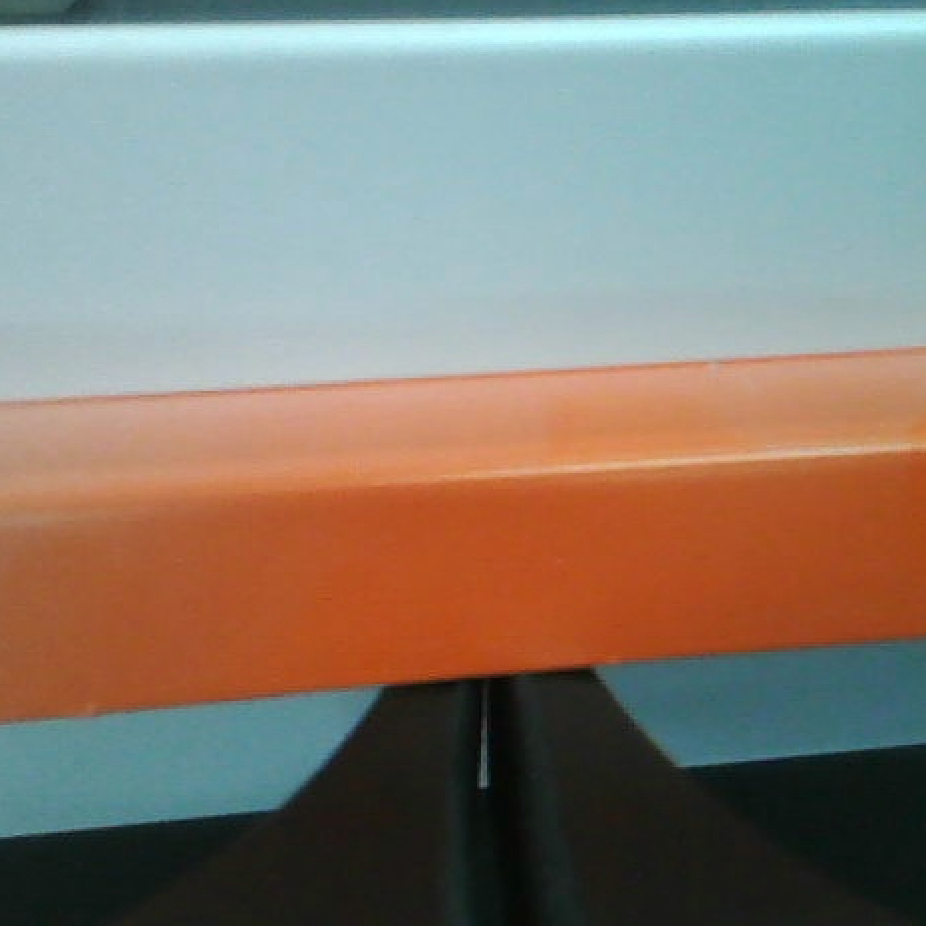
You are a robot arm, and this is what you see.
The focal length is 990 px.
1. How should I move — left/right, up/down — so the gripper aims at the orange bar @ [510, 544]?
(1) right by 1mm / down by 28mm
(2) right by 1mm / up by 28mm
(2)
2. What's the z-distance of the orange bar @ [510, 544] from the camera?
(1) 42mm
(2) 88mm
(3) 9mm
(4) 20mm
(2)
